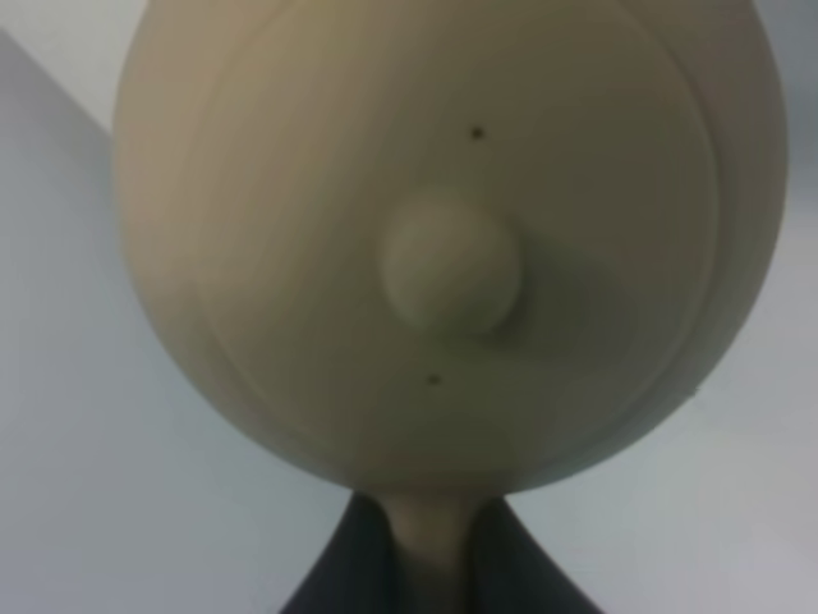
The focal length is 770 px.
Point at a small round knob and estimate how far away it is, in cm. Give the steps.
Pixel: (453, 261)
Endpoints: (383, 254), (521, 272)
Span in the image = √((521 − 383)² + (272 − 254)²) = 139 px
Physical span ≈ 1.5 cm
Distance = focal length × physical span ÷ span in the image = 770 × 1.5 ÷ 139 = 8.3 cm
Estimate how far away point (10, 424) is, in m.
0.388
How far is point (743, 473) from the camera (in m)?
0.288
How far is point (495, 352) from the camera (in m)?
0.092
